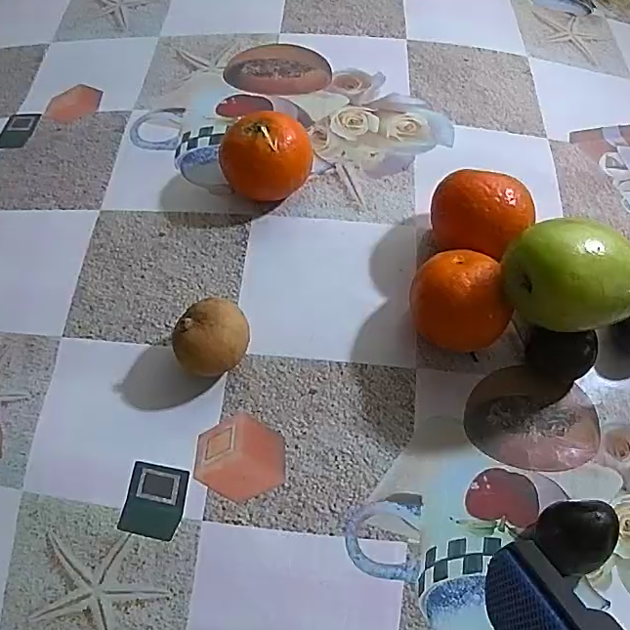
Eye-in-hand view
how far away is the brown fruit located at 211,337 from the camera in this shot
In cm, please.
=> 19.5 cm
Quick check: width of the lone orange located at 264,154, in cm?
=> 3.6 cm
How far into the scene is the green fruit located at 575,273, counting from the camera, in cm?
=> 15.3 cm
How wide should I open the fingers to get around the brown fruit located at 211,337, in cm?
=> 2.7 cm
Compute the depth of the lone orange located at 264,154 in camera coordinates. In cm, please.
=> 21.4 cm
